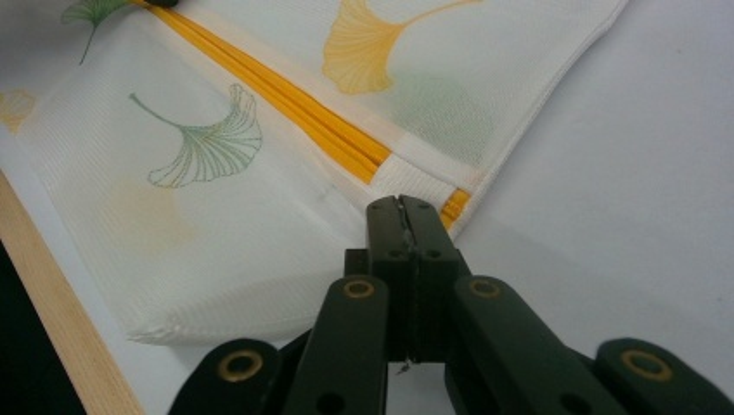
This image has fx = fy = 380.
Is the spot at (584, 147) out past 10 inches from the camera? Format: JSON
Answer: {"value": false}
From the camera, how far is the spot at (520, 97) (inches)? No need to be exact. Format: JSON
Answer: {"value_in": 5}
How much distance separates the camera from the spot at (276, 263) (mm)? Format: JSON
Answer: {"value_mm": 106}
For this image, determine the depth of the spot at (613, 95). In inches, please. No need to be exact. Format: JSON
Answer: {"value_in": 4}
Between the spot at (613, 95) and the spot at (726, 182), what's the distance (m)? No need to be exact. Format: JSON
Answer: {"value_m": 0.04}
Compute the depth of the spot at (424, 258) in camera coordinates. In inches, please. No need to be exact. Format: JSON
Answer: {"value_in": 3}
